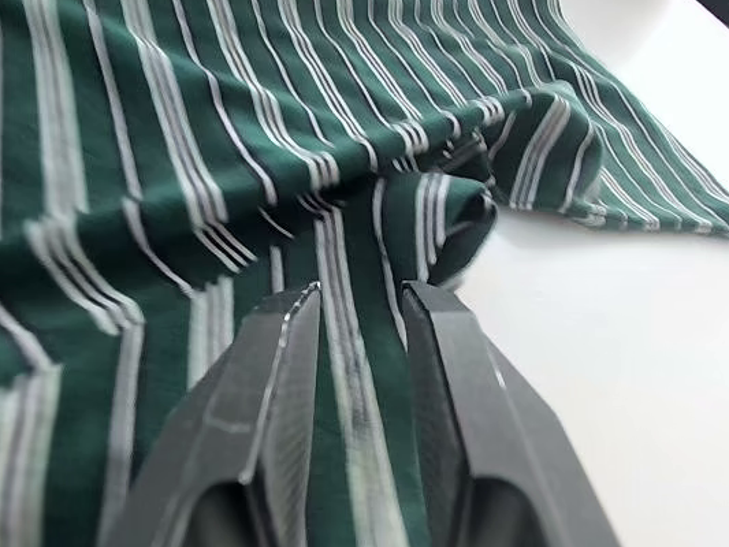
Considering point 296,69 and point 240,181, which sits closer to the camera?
point 240,181

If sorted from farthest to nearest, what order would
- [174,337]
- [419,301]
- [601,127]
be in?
[601,127]
[174,337]
[419,301]

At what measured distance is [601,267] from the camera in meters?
0.21

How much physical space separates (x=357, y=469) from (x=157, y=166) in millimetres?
120

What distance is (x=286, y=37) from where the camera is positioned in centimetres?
22.0

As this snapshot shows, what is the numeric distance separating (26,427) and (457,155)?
185 millimetres

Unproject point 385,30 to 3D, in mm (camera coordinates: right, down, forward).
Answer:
(12, -150, 261)

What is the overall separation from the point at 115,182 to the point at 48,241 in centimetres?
3.0

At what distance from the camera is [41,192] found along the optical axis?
12.8cm

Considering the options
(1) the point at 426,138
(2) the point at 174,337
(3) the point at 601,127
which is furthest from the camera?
(3) the point at 601,127

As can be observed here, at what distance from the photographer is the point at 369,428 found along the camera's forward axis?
0.12m

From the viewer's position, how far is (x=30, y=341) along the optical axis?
11.2 cm

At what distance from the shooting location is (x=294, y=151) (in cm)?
16.2

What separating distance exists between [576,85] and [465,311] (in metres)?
0.29

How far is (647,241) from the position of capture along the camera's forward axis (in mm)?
228

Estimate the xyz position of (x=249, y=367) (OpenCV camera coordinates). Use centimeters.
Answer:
(-1.8, 1.5, 6.5)

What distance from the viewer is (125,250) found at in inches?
4.97

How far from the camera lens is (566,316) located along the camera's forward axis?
0.589 ft

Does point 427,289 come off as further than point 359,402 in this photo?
No

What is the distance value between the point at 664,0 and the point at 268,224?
58.7 cm

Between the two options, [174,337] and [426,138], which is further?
[426,138]

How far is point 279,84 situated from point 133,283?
0.12 metres

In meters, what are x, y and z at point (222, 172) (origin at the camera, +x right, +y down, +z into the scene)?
(-0.051, -0.036, 0.147)
